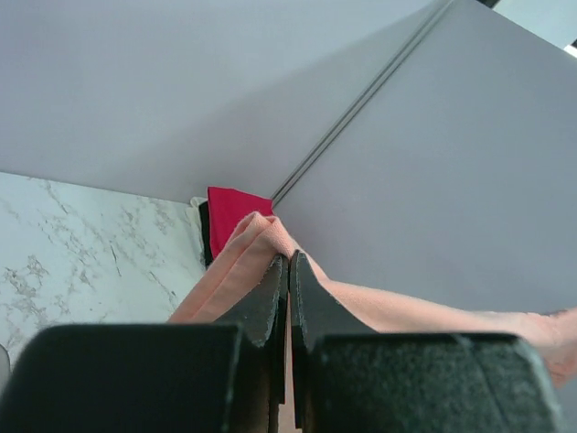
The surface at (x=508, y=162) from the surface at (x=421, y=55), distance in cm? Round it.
About 40 centimetres, straight-line.
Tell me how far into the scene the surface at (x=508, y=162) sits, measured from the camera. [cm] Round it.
Somewhere near 84 centimetres.
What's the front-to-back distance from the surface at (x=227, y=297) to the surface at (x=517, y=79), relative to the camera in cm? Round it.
Something like 69 centimetres.
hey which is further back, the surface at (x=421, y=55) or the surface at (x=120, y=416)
My answer is the surface at (x=421, y=55).
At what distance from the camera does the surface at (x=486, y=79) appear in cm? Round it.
Roughly 90 centimetres from the viewpoint.
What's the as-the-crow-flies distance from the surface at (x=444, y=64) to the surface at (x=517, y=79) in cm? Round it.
About 19 centimetres, straight-line.
